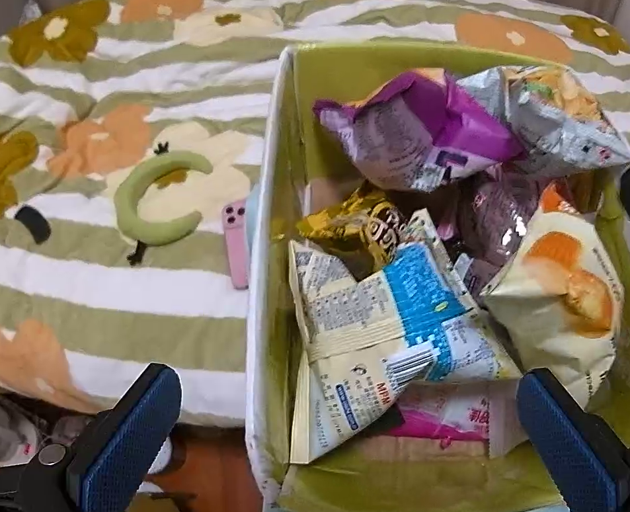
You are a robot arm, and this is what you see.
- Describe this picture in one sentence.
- An open green box full of packaged snacks sits beside a bed with a floral striped cover, on which lie a green curved band, a pink phone and a small dark object, with two gripper fingers at the bottom of the view.
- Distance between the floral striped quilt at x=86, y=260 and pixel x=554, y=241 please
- 64.4 centimeters
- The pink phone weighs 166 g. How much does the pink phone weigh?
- 166 g
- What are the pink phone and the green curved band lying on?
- They are lying on a bed cover with stripes and large flowers.
